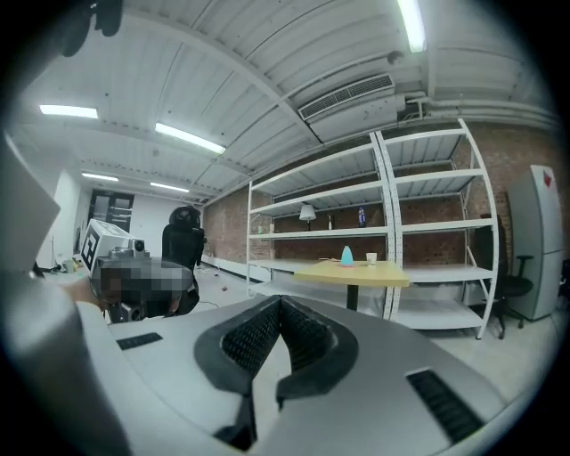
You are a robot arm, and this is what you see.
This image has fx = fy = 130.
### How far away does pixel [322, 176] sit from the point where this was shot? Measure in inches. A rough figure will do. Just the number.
72

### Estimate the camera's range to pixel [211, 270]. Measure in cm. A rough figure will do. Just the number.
396

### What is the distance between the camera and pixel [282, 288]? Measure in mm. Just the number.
2050

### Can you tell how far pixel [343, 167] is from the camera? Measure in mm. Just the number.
1562

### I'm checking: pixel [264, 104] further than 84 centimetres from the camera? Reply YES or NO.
YES

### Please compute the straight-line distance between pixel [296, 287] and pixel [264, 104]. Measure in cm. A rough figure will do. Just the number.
287

